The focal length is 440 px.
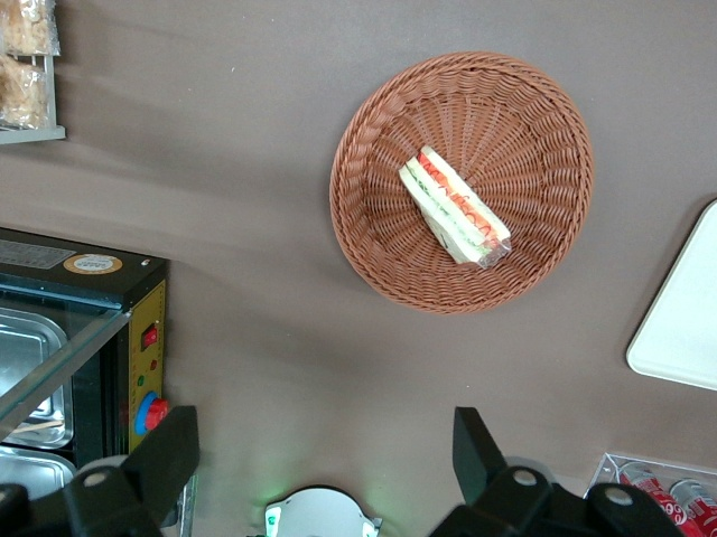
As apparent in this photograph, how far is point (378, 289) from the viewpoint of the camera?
525 mm

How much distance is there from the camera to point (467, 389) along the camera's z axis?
648 millimetres

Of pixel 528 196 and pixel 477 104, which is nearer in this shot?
pixel 477 104

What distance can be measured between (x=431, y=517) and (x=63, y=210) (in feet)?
2.424

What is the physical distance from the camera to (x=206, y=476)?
721 mm

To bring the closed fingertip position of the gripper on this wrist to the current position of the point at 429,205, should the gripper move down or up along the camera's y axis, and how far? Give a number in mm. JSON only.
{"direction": "up", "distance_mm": 126}

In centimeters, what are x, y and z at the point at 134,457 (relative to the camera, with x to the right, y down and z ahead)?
(-6.0, 4.9, 11.5)

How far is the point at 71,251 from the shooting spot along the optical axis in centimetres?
53.8

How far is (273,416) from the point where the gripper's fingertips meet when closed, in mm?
550

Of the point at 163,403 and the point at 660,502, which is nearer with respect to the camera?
the point at 163,403

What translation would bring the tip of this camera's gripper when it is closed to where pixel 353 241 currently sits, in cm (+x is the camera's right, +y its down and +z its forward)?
(0.3, -9.1, 34.6)

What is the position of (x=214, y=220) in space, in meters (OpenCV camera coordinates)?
(-0.188, -0.068, 0.555)

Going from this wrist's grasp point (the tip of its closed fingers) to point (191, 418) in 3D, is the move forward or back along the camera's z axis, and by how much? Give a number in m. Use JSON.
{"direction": "back", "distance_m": 0.021}

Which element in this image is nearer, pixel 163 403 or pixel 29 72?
pixel 29 72

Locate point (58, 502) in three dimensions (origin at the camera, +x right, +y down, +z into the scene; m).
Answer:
(-0.072, 0.055, 0.103)

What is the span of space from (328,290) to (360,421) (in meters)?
0.226

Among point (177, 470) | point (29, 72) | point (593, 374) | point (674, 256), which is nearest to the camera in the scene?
point (177, 470)

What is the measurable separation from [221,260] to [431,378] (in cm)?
34.4

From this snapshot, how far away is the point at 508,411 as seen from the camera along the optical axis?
2.171 ft

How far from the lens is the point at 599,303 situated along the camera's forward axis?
59.1cm

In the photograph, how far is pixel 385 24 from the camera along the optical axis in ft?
1.539

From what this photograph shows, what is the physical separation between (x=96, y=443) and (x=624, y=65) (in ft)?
2.477

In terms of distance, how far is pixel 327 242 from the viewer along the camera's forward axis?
1.849 ft

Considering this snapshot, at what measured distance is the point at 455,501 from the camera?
2.409 ft

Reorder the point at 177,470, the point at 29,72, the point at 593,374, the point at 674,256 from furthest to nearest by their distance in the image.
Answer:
1. the point at 593,374
2. the point at 674,256
3. the point at 29,72
4. the point at 177,470

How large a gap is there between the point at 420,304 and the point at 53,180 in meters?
0.483

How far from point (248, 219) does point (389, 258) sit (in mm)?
186
